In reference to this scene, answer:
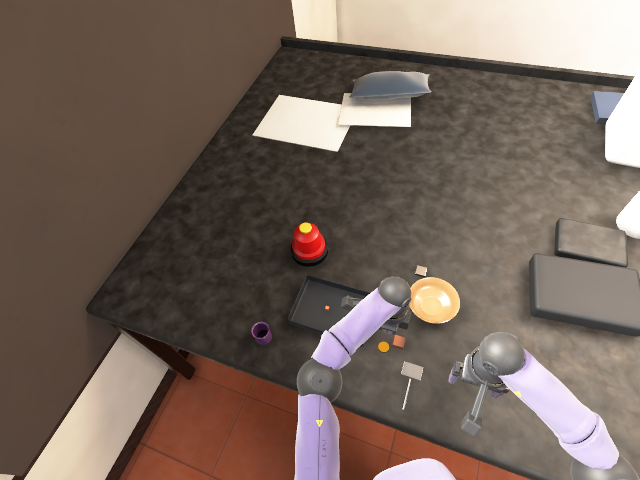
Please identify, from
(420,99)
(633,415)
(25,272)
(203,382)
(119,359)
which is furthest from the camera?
(203,382)

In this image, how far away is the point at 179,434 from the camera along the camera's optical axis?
163.3 centimetres

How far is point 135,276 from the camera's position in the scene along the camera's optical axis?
122.5 centimetres

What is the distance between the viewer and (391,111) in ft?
5.108

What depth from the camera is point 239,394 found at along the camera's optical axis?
5.594 feet

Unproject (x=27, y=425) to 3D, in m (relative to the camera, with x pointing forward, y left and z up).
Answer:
(1.087, 0.814, -0.516)

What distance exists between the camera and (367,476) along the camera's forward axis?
149.2cm

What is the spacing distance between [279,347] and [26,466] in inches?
32.10

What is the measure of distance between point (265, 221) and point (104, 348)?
2.230 feet

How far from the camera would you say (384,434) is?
61.75 inches

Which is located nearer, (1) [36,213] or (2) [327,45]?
(1) [36,213]

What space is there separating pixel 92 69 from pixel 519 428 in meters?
1.369

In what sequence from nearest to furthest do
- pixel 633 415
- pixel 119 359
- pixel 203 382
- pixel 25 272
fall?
pixel 633 415
pixel 25 272
pixel 119 359
pixel 203 382

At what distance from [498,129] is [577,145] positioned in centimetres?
26.8

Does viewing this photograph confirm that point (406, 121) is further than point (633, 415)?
Yes

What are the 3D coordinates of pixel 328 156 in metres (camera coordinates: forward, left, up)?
(1.459, -0.032, 0.312)

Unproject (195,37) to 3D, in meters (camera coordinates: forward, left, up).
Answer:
(1.345, 0.429, 0.697)

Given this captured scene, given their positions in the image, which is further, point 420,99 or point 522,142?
point 420,99

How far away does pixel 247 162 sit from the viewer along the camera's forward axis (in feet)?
4.847

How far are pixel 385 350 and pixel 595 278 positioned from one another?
58.8cm

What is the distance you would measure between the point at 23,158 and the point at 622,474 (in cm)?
126.7

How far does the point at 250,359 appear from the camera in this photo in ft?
3.421

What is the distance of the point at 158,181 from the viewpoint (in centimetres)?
134.6
